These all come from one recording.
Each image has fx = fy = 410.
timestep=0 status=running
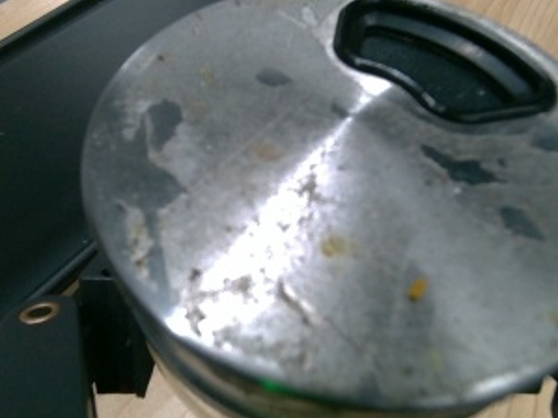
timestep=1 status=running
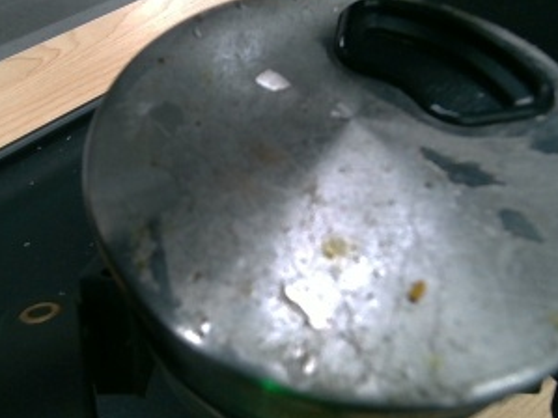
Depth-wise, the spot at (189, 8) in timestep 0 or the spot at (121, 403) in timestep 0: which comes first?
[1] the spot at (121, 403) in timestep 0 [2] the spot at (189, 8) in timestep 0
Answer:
[1] the spot at (121, 403) in timestep 0
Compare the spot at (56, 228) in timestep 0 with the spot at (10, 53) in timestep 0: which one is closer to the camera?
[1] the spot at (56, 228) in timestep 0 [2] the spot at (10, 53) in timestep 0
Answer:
[1] the spot at (56, 228) in timestep 0
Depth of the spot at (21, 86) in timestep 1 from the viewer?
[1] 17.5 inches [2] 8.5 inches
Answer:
[2] 8.5 inches
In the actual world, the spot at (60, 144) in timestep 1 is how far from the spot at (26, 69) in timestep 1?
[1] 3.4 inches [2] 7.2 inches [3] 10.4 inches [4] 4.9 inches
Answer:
[1] 3.4 inches
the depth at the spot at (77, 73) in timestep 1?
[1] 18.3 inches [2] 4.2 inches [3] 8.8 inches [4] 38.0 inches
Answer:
[3] 8.8 inches
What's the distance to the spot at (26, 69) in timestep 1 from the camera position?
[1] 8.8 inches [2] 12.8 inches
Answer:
[1] 8.8 inches
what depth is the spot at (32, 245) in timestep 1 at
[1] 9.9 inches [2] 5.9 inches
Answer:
[2] 5.9 inches
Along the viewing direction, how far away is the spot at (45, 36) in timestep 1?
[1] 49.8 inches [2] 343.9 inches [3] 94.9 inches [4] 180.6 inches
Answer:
[1] 49.8 inches
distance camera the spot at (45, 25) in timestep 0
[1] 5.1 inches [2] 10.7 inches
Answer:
[2] 10.7 inches
